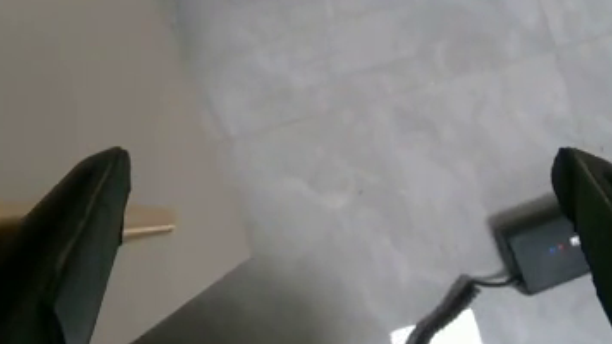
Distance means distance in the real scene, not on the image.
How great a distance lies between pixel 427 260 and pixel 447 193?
0.10 metres

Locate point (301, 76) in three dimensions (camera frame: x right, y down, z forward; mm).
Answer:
(-7, -142, 844)

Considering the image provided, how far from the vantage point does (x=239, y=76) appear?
0.84 metres

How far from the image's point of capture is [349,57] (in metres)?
0.85

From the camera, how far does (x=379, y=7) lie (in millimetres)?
850

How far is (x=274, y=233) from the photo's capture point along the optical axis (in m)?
0.83

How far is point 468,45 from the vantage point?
2.783 feet

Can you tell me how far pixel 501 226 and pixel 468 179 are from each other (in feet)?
0.27

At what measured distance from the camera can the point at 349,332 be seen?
0.83 m

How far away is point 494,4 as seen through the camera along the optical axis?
0.85 metres

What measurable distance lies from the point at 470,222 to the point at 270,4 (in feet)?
1.45

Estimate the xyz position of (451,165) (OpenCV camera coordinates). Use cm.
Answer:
(21.5, -0.9, 83.8)

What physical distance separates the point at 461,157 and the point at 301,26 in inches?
12.12

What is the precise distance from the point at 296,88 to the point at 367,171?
161 millimetres

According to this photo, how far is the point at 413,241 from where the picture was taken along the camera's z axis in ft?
2.73

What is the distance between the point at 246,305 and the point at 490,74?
50.0cm

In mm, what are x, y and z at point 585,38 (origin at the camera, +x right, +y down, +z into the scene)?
(420, -201, 850)

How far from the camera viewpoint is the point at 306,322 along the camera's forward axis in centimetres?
83.2
